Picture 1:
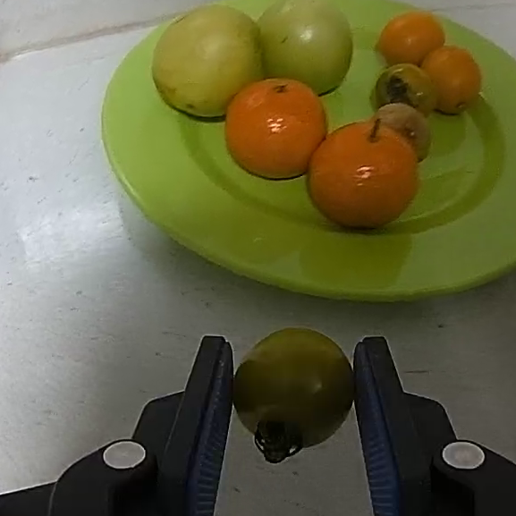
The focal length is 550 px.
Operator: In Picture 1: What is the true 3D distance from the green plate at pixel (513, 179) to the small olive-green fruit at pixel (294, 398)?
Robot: approximately 0.17 m
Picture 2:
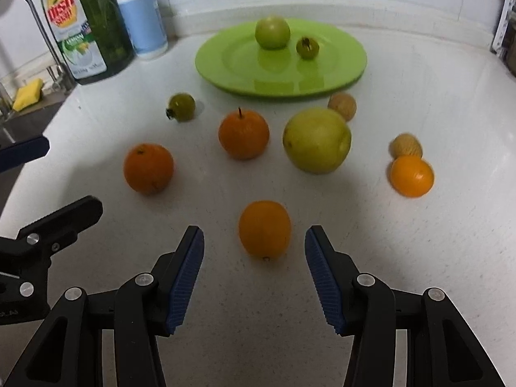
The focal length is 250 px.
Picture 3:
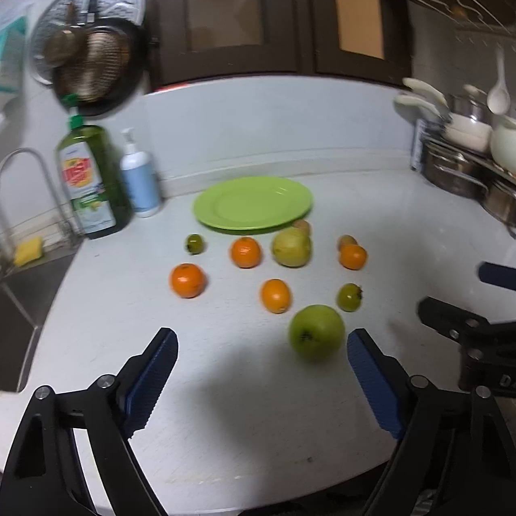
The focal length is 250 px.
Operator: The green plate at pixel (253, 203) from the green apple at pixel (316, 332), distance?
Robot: approximately 0.32 m
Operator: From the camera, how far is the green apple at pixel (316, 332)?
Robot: approximately 0.20 m
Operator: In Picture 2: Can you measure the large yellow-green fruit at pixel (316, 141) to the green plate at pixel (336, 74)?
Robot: approximately 0.14 m
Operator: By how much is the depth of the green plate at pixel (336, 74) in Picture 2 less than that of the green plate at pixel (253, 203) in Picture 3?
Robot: 0.20 m
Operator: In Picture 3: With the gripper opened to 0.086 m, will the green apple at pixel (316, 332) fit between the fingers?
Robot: yes
